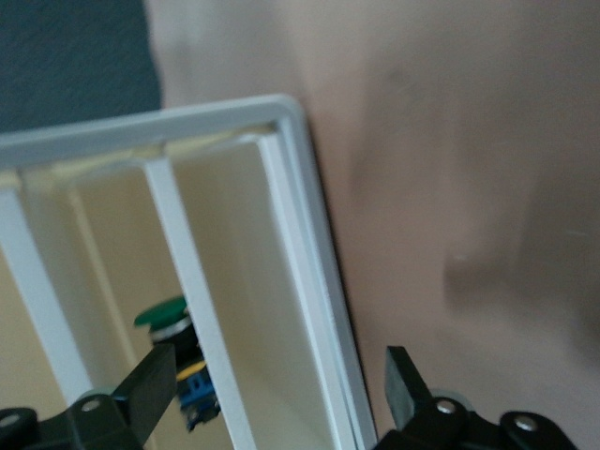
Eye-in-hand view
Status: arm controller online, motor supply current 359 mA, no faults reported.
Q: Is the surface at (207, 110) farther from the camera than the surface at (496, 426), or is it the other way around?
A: the surface at (207, 110)
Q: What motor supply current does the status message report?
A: The reported motor supply current is 359 mA.
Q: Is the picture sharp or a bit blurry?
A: A bit blurry.
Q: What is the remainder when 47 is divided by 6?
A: Five.
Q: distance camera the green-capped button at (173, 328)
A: 22.1 centimetres
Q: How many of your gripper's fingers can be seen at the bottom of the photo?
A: Two fingers.
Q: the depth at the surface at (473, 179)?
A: 13.3 centimetres
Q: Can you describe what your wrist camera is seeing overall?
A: A pale bin with white dividers stands on a pinkish-tan surface, with a dark teal area in the upper left corner. Inside the bin is a part with a green round top, a black middle and a blue lower section. My black gripper fingers reach in from the bottom edge.
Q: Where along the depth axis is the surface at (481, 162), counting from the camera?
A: 12.8 centimetres
